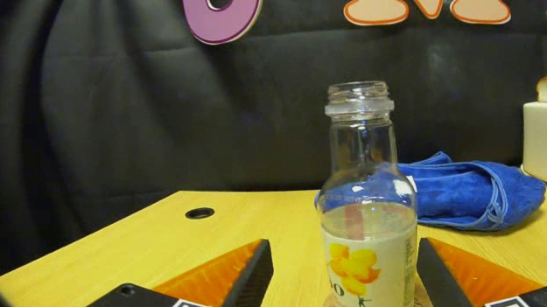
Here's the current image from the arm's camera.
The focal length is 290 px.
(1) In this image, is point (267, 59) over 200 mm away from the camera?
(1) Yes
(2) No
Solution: (1)
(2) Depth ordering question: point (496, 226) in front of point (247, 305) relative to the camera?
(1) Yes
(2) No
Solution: (2)
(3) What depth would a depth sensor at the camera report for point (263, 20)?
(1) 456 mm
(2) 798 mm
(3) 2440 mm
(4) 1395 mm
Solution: (1)
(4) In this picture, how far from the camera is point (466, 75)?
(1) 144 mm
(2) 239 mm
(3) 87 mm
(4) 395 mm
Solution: (4)
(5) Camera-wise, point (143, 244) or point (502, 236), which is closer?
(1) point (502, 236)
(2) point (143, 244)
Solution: (1)
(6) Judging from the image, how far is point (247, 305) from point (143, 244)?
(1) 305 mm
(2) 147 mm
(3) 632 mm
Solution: (1)
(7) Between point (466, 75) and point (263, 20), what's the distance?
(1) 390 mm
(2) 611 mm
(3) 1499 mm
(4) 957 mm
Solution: (1)
